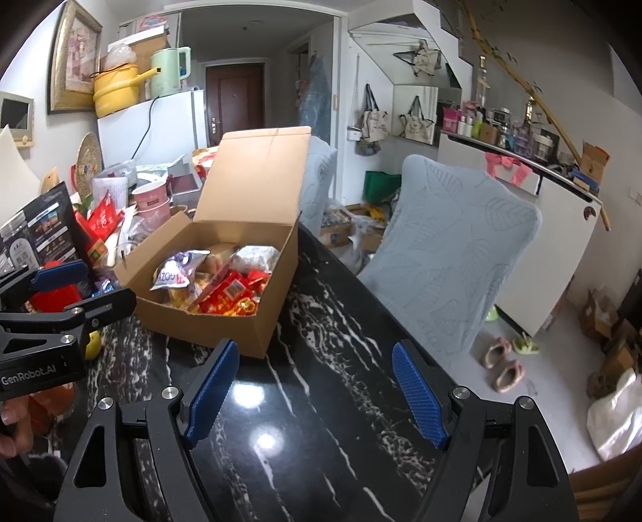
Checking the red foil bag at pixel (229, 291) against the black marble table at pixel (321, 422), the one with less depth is the black marble table.
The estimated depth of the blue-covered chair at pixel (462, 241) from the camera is 0.555 m.
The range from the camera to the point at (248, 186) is 0.477 m.
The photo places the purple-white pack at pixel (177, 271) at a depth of 0.327 m.
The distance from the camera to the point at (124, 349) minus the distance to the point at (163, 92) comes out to -0.372 m.
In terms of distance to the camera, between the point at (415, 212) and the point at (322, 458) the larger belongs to the point at (415, 212).
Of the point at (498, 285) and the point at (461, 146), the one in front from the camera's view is the point at (498, 285).
